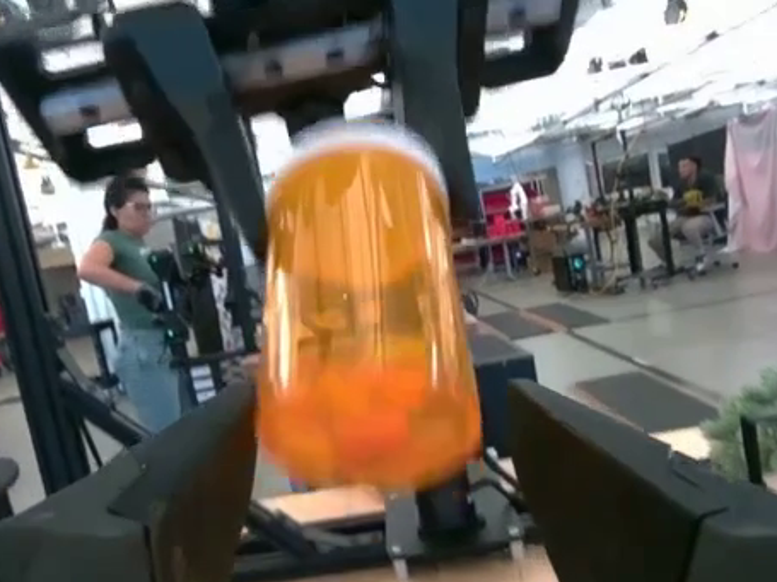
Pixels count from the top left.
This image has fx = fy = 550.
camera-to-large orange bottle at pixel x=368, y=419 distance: 9 centimeters
